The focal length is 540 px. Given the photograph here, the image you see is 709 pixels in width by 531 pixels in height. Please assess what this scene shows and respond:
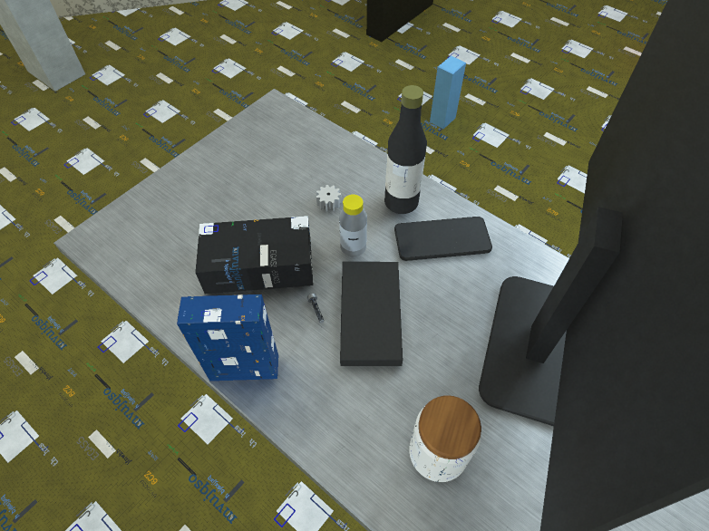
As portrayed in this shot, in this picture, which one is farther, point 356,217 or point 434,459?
point 356,217

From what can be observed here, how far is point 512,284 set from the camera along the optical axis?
0.842 m

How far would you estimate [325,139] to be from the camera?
1.040 metres

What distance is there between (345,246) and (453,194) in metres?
0.232

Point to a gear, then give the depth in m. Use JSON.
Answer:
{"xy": [328, 197], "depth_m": 0.928}

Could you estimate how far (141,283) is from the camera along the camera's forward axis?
0.858 m

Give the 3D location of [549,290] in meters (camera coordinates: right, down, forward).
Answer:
(0.301, 0.038, 0.836)

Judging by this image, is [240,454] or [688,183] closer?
[688,183]

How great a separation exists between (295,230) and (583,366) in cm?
45.7

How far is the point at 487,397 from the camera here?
74.0 cm

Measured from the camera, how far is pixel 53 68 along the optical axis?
7.717 feet

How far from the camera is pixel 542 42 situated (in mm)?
2615

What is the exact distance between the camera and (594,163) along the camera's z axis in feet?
2.652

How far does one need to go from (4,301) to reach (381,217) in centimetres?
150.8

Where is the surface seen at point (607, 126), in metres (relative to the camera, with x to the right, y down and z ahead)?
(0.367, -0.201, 0.784)

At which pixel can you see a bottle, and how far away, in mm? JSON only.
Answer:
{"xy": [353, 226], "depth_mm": 820}

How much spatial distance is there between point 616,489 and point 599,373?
5.31 inches

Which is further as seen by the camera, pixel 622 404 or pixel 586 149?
pixel 586 149

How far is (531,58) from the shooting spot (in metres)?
2.543

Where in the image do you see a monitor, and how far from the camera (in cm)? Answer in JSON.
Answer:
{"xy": [630, 300], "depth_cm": 47.6}
